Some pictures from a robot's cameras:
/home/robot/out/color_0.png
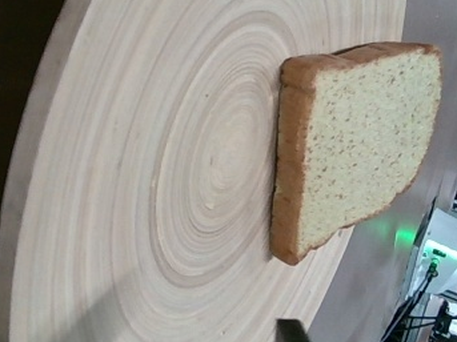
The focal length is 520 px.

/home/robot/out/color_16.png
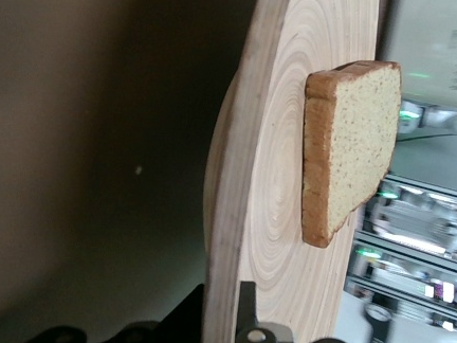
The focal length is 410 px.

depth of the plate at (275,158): 0.192m
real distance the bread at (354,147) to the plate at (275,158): 0.075m
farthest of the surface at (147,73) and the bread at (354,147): the bread at (354,147)
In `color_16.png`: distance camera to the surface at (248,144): 0.106m
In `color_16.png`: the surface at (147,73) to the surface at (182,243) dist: 0.100m
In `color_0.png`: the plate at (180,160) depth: 0.202m
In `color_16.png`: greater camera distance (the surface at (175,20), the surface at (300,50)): the surface at (300,50)
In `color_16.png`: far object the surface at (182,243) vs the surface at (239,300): the surface at (182,243)
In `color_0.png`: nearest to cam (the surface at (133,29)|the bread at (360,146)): the surface at (133,29)
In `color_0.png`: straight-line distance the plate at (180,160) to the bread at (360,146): 0.137m
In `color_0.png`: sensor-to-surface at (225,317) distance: 0.276m
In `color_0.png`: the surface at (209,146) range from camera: 0.219m
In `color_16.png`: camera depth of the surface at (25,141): 0.118m
